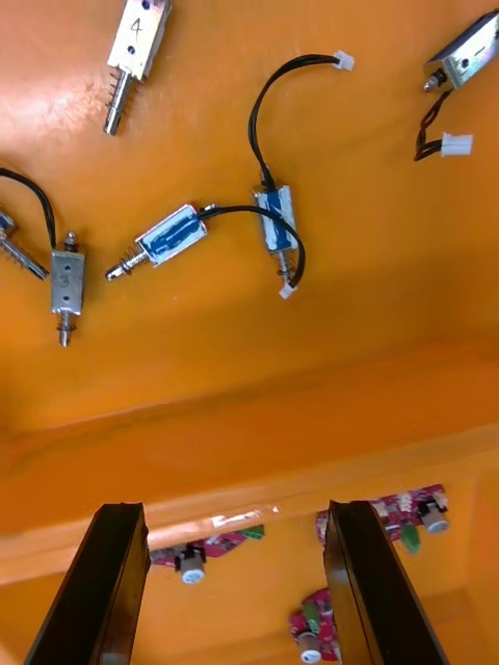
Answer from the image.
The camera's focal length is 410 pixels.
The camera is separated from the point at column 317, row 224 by 199 millimetres.
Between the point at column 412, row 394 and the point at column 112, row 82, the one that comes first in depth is the point at column 112, row 82.
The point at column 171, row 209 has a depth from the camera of 188 millimetres.
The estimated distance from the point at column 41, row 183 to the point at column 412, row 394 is 202 millimetres.
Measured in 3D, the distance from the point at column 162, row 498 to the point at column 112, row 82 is 178 millimetres.
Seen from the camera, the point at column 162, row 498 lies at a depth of 184 millimetres.
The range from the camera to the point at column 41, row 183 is 177 millimetres.
